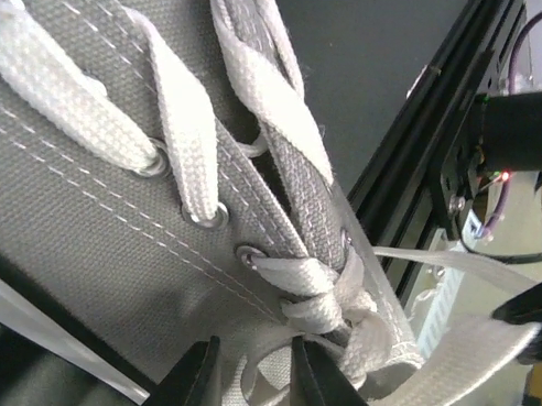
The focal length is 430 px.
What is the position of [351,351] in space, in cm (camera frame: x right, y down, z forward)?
(1.6, 2.9, 8.5)

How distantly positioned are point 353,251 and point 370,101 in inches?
6.57

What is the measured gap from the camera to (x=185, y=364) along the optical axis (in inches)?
3.00

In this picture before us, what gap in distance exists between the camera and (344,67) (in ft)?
0.716

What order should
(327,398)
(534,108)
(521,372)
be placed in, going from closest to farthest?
(327,398)
(534,108)
(521,372)

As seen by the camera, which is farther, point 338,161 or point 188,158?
point 338,161

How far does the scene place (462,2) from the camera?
371 mm

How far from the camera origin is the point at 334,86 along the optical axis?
8.31 inches

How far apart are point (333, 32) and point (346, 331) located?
0.162m

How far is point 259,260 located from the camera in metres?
0.088

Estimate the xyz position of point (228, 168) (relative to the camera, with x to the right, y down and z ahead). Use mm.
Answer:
(-8, -6, 80)

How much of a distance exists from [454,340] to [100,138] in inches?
3.01

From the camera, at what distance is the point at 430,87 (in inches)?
12.38

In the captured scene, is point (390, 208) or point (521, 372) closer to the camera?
point (390, 208)

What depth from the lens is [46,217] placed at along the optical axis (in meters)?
0.075

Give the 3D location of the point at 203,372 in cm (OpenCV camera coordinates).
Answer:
(-1.2, 3.0, 7.5)

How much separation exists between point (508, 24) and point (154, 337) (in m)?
0.531

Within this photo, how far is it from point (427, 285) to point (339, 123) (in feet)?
0.488

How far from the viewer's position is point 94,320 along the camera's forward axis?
86 millimetres

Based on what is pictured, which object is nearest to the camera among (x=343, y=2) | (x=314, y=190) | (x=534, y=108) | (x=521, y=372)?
(x=314, y=190)

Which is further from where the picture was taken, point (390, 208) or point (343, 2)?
point (390, 208)

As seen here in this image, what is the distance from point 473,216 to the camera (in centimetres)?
38.8
